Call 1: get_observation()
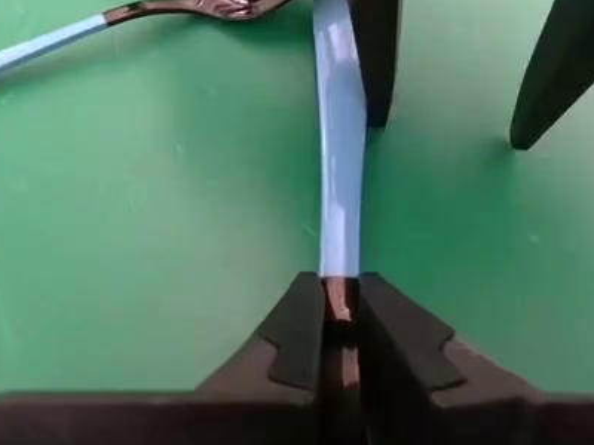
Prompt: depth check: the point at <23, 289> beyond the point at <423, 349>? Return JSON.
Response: {"value": true}

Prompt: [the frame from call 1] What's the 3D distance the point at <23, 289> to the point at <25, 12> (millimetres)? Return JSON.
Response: {"value_mm": 72}

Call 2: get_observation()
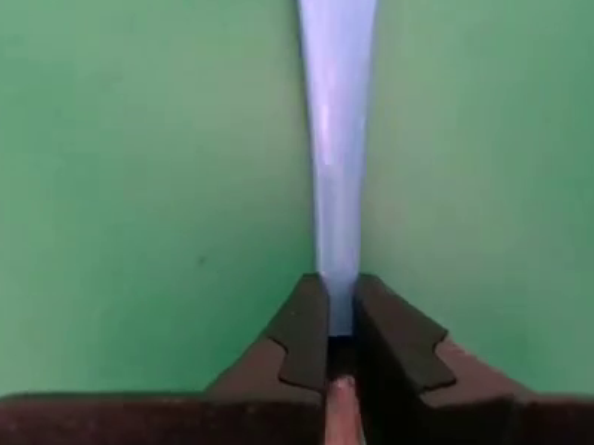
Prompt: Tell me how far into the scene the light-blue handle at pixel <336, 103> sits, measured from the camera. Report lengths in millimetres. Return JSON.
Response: {"value_mm": 117}

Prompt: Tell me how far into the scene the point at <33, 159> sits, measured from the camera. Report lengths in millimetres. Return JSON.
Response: {"value_mm": 120}

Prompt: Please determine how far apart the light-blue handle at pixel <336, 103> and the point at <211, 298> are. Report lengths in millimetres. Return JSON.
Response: {"value_mm": 57}

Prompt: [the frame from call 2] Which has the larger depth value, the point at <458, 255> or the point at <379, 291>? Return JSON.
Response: {"value": "point at <458, 255>"}

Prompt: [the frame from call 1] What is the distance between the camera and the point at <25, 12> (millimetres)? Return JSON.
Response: {"value_mm": 118}

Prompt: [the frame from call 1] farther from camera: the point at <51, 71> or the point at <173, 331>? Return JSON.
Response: {"value": "point at <51, 71>"}

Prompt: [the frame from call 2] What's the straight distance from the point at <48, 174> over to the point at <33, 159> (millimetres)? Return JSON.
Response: {"value_mm": 5}

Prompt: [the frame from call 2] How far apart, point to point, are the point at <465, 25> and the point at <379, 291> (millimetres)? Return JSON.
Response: {"value_mm": 76}

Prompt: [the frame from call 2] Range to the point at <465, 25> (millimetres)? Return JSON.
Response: {"value_mm": 123}

